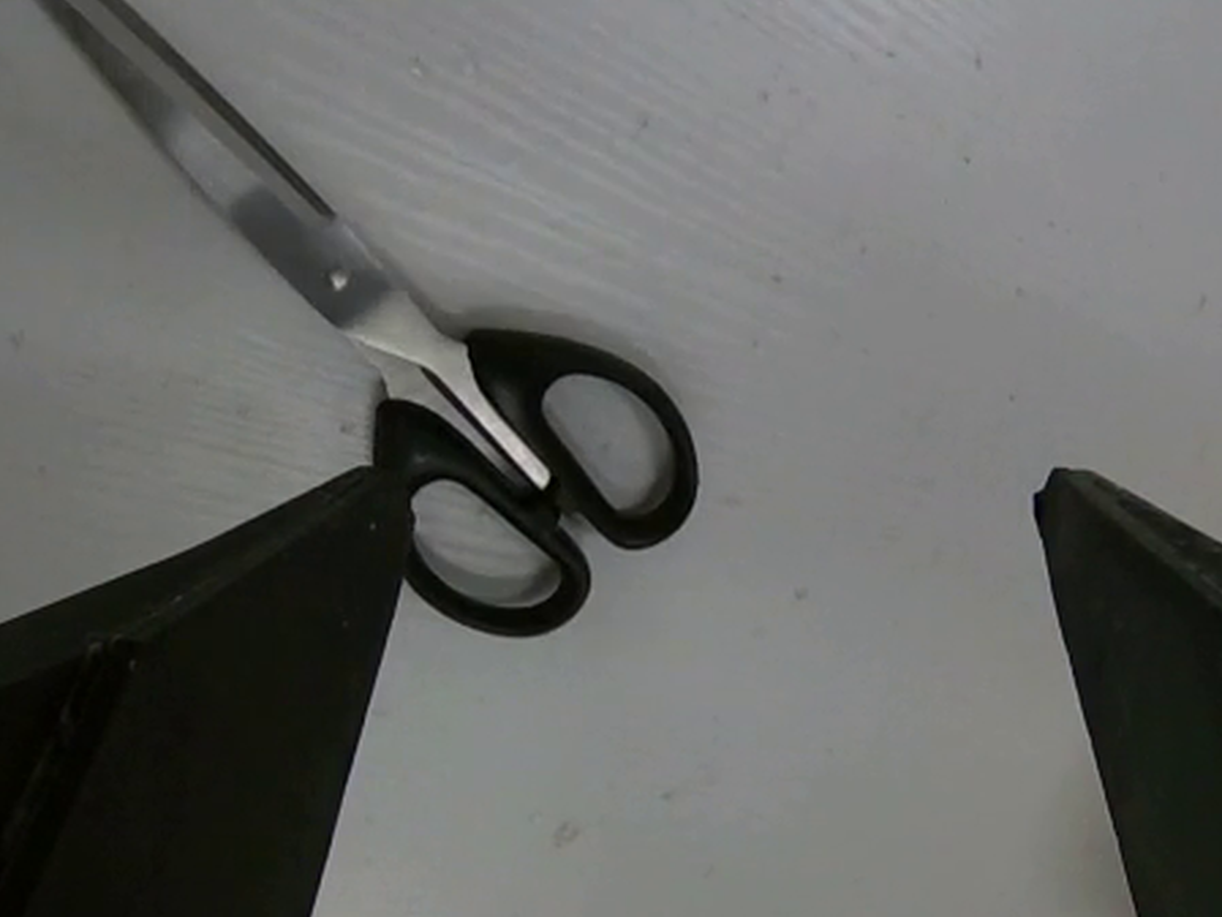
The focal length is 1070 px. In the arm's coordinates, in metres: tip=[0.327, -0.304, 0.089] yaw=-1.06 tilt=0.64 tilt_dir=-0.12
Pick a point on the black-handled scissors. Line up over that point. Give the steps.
Black-handled scissors: at (493, 376)
Where the gripper would land: (583, 324)
Error right in the image: about -0.019 m
Error up in the image: about -0.008 m
Image right, in the arm's axes = (cos(yaw), sin(yaw)) = (cos(-1.06), sin(-1.06)) = (0.489, -0.872)
Image up, in the arm's axes = (-sin(yaw), cos(yaw)) = (0.872, 0.489)
Move = error right * image right + error up * image up = -0.019 * (0.489, -0.872) + (-0.008) * (0.872, 0.489) = (-0.016, 0.013) m
Goal = tip + move = (0.327, -0.304) + (-0.016, 0.013) = (0.311, -0.291) m
Length of the move = sqrt((-0.016)^2 + 0.013^2) = 0.021 m
Already lined up (within 0.02 m)? 0.021 >= 0.02, so no
